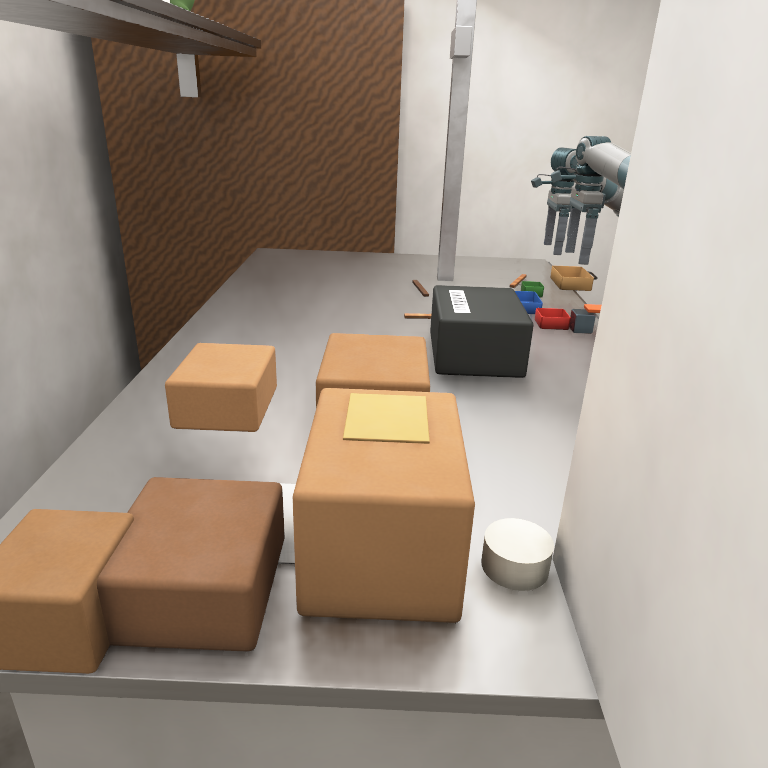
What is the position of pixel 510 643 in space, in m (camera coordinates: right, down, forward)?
(0.162, 0.333, 0.781)

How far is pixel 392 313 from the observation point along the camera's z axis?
195.2cm

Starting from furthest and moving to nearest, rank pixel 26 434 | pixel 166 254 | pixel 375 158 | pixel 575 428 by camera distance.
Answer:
pixel 166 254
pixel 375 158
pixel 26 434
pixel 575 428

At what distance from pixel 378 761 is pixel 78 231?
2.547 m

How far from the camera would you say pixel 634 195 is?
664mm

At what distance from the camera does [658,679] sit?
1.840ft

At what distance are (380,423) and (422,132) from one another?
284.0 centimetres

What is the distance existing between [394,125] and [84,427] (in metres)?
1.948

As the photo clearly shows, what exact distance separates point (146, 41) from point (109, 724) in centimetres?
176.4

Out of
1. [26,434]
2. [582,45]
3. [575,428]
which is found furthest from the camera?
[582,45]

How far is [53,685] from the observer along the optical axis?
724mm

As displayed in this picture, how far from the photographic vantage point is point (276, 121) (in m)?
2.595

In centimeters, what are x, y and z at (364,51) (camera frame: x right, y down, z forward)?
(-7.9, -135.2, 247.4)

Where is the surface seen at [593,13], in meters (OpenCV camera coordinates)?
(1.055, -1.865, 3.063)

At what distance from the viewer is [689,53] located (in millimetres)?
550

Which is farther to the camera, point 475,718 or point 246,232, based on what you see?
point 246,232

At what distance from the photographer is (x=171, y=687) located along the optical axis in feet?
2.365

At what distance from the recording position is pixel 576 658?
0.763 m

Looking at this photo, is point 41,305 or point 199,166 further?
point 199,166

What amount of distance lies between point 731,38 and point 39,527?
0.894 m

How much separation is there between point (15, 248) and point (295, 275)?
3.384 feet

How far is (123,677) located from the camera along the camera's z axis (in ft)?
2.354
